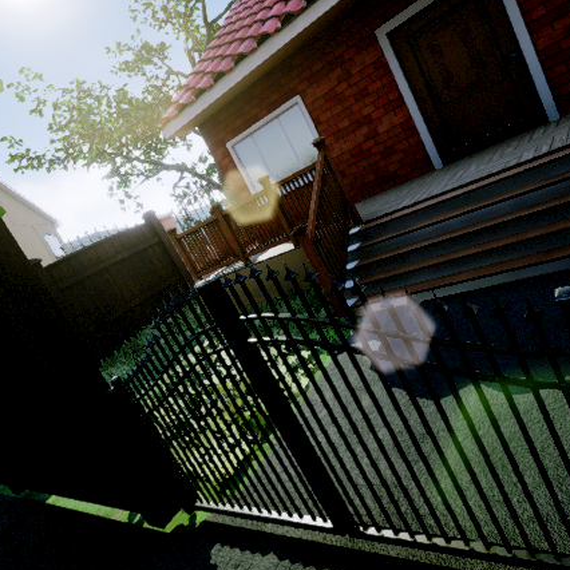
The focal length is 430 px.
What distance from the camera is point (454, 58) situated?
221 inches

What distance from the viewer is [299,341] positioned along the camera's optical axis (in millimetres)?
1748

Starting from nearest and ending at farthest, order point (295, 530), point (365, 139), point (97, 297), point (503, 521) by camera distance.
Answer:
point (503, 521) → point (295, 530) → point (365, 139) → point (97, 297)

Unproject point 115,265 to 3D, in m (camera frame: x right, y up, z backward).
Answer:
(-3.67, 0.46, -9.59)

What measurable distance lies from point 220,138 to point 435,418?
23.8ft

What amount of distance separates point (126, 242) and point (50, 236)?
21840mm

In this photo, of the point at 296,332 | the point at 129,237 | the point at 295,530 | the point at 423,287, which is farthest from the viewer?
the point at 129,237

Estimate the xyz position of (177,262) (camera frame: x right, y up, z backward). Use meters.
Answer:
(-2.61, 0.58, -10.60)

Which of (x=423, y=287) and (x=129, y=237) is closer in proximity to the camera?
(x=423, y=287)

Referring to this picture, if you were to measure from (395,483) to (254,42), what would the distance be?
632 centimetres

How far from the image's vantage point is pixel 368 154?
6.91m

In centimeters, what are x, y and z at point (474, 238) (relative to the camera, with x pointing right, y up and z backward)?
(183, 46, -401)

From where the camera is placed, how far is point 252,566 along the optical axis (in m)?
2.45

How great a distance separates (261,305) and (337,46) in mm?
4248

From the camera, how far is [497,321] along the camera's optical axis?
3174 millimetres

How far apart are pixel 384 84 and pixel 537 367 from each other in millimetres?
5130

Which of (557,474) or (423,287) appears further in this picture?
(423,287)

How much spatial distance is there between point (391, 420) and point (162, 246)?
8.67m

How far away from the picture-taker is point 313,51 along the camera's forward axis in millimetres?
6600

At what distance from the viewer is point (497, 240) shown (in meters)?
3.86

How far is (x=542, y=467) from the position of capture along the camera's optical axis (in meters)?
1.39

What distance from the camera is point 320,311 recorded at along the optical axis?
5243 millimetres
